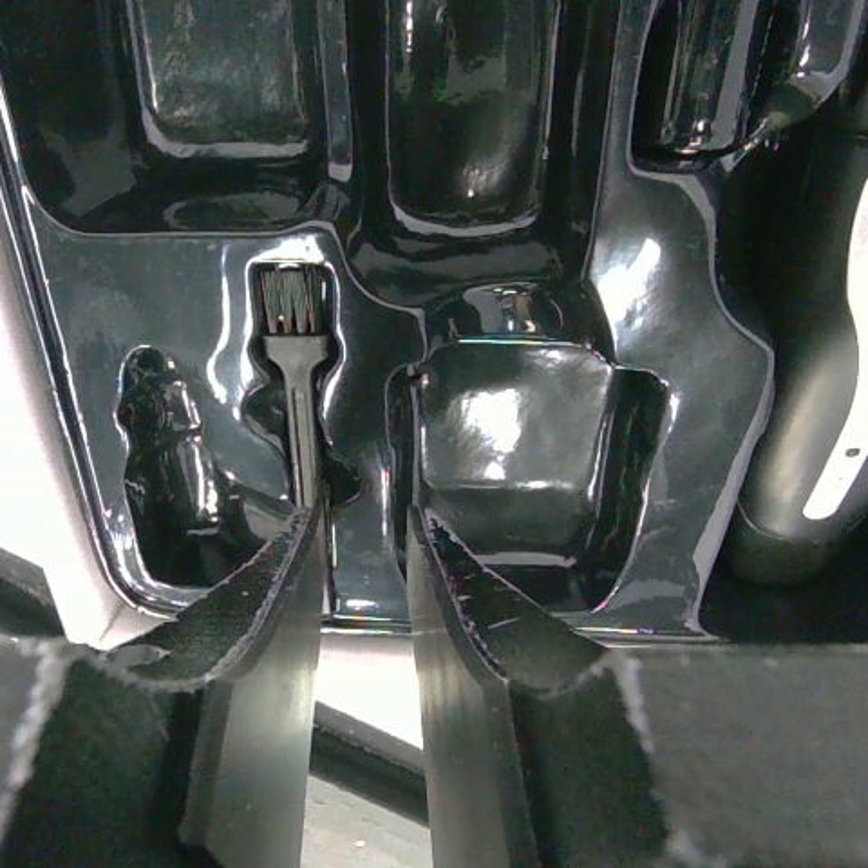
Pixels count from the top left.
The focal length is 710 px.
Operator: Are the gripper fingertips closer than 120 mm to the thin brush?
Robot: Yes
